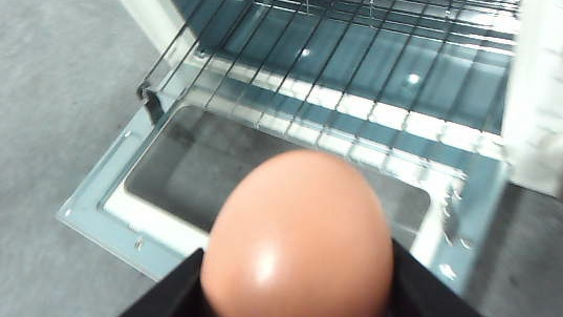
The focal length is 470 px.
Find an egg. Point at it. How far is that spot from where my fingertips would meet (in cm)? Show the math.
Where the fingertips would meet: pixel (297, 258), depth: about 12.3 cm
Egg: pixel (298, 263), depth: about 8.9 cm
Ahead = object depth - fingertip depth = 8.9 - 12.3 = -3.4 cm
Right of the fingertips: about 0.0 cm
Down from the fingertips: about -0.7 cm
Distance = sqrt(ahead^2 + right^2 + down^2) = sqrt((-3.4)^2 + 0.0^2 + (-0.7)^2) = 3.5 cm
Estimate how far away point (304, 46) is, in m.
0.414
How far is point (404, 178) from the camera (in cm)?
33.9
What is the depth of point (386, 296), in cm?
9.7
